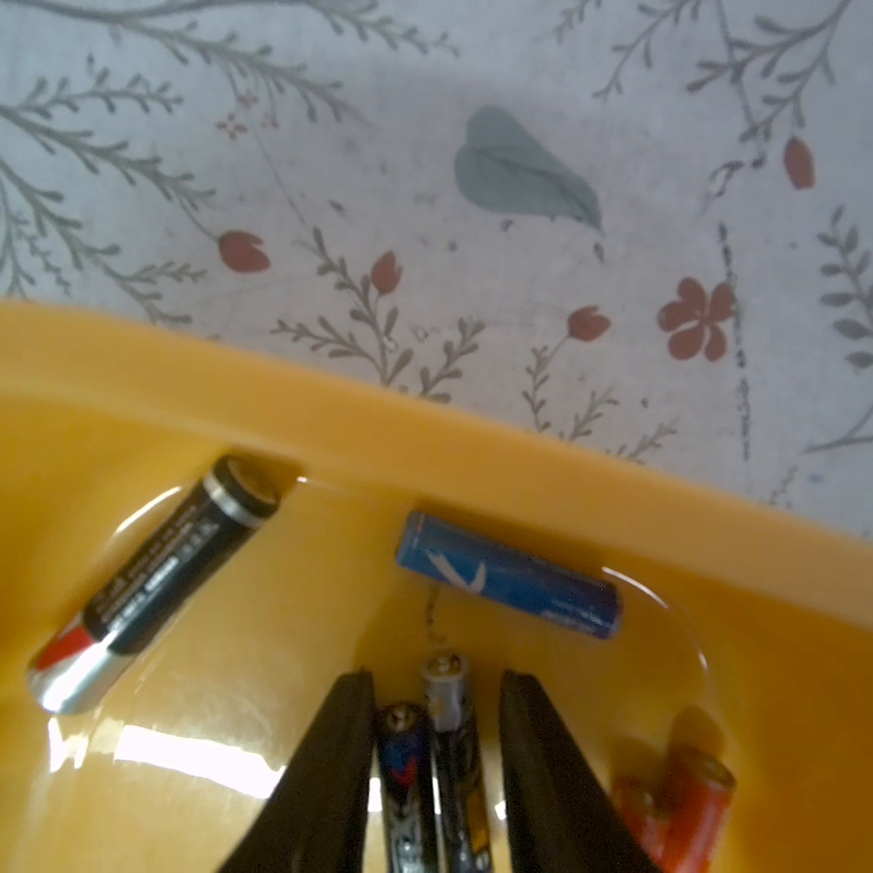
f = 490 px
hey which is nearer the gripper tips, the blue battery at (453, 556) or the orange battery at (700, 783)? the blue battery
Tell me the horizontal and vertical moves to align the end effector with the black-and-silver battery at (75, 668). Use inches. 2.4 inches to the left / 0.7 inches up
